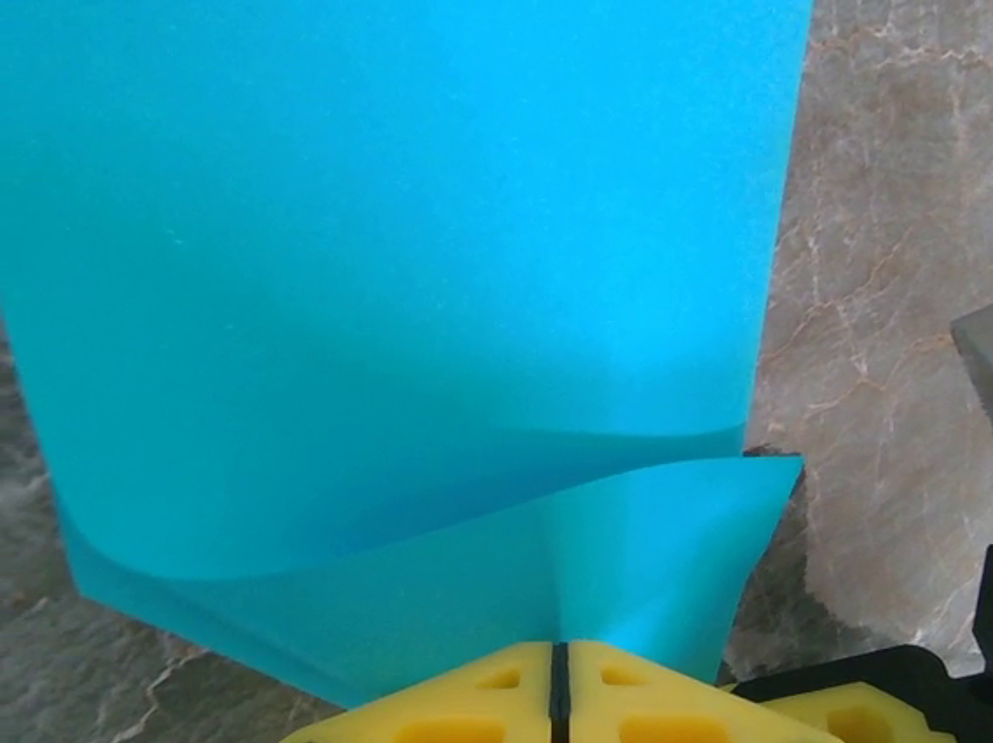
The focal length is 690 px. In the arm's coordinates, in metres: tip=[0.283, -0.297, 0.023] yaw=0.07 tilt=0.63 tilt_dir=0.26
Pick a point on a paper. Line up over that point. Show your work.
Paper: at (386, 288)
Going straight down, the gripper lands at: (526, 643)
Gap right in the picture ≈ -0.016 m
Gap up in the picture ≈ 0.053 m
Picture right, in the arm's axes = (cos(yaw), sin(yaw)) = (cos(0.07), sin(0.07)) = (0.998, 0.070)
Picture up, in the arm's axes = (-sin(yaw), cos(yaw)) = (-0.070, 0.998)
Move = gap right · picture right + gap up · picture up = -0.016 · (0.998, 0.070) + 0.053 · (-0.070, 0.998) = (-0.020, 0.052) m
Target = tip + move = (0.283, -0.297) + (-0.020, 0.052) = (0.263, -0.245) m
Length of the move = √((-0.020)² + 0.052²) = 0.056 m
Lined up already (within 0.02 m)? 0.056 ≥ 0.02, so no
